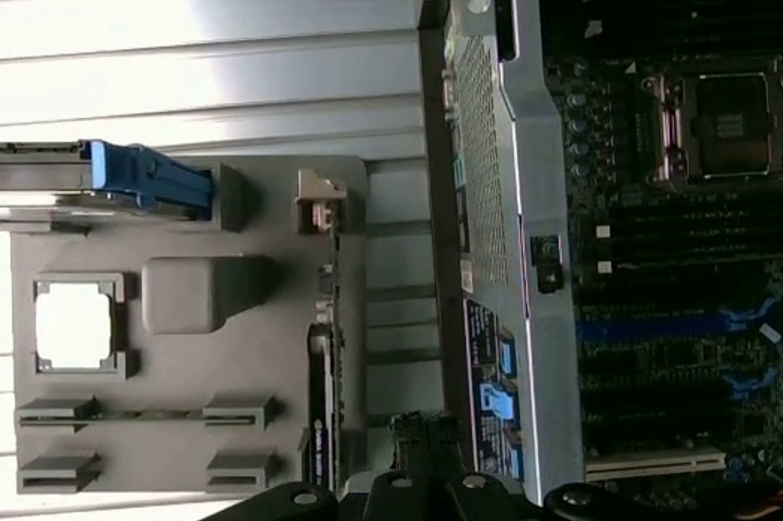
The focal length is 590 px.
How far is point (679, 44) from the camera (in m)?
0.34
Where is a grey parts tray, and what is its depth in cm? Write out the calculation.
Location: (196, 406)
Endpoints: (14, 325), (363, 325)
Size in pixels = 363 - 14 = 349 px
Physical size ≈ 21.6 cm
Distance = focal length * physical size / size in pixels = 590 * 21.6 / 349 = 36.5 cm
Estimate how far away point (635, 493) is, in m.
0.35
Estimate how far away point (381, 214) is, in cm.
36.7
